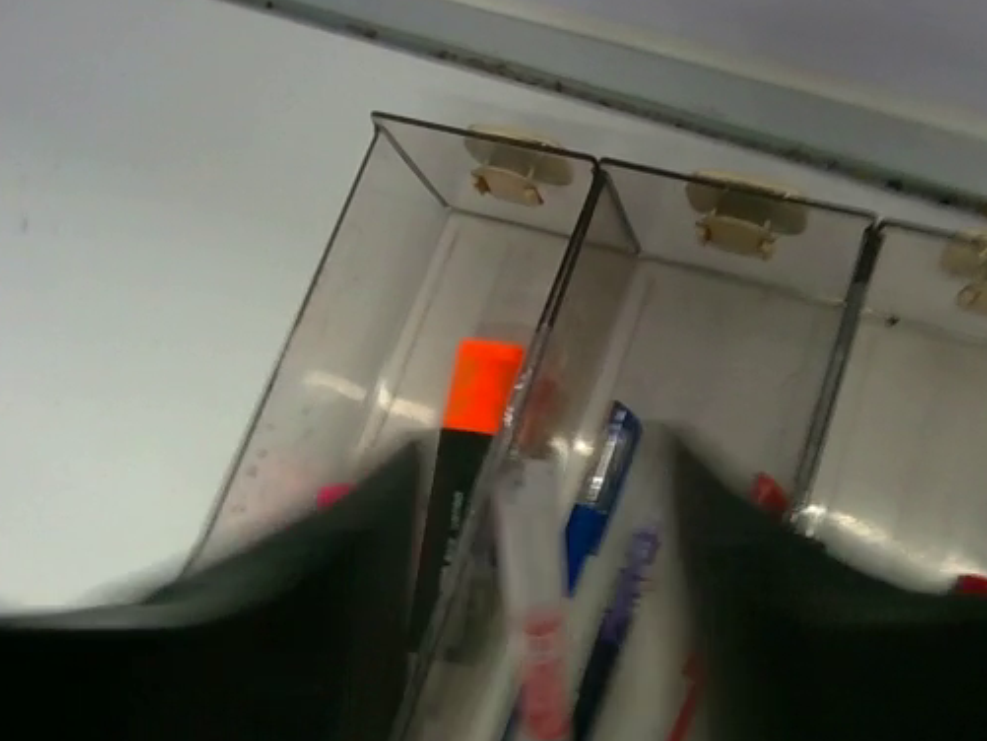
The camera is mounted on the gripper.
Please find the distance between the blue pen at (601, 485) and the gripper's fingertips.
~112 mm
